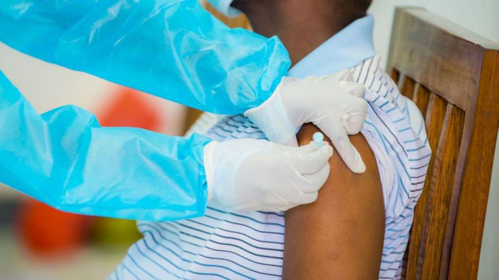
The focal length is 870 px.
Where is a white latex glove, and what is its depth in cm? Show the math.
Location: (265, 173)
Edges: (206, 174), (328, 173)
Span in the image = √((328 - 206)² + (174 - 173)²) = 122 px
Physical span ≈ 12.5 cm
Depth = focal length × physical span / span in the image = 870 × 12.5 / 122 = 89.1 cm
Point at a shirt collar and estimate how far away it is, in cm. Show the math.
Location: (338, 51)
Edges: (291, 75), (372, 30)
Span in the image = √((372 - 291)² + (75 - 30)²) = 93 px
Physical span ≈ 10.6 cm
Depth = focal length × physical span / span in the image = 870 × 10.6 / 93 = 99.2 cm
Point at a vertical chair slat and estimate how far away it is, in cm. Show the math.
Location: (422, 204)
Edges: (411, 279), (438, 96)
Span in the image = √((438 - 411)² + (279 - 96)²) = 185 px
Physical span ≈ 22.3 cm
Depth = focal length × physical span / span in the image = 870 × 22.3 / 185 = 104.9 cm
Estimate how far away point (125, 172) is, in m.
0.889
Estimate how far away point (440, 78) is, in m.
1.032
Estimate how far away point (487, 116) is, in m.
0.923
